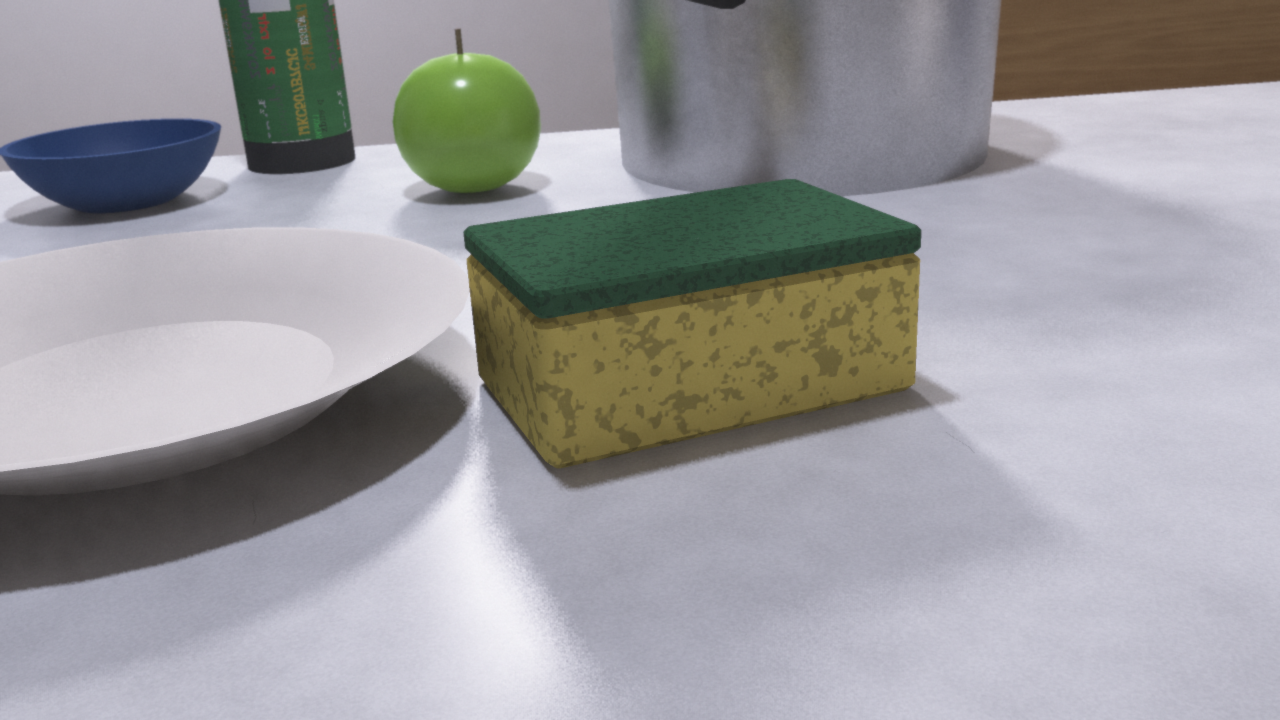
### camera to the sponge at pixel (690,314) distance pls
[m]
The depth is 0.248 m.

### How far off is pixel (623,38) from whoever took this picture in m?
About 0.488 m.

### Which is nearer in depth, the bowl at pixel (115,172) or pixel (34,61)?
The nearer one is the bowl at pixel (115,172).

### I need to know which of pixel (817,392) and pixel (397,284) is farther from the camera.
It would be pixel (397,284).

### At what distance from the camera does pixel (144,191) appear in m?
Around 0.484 m.

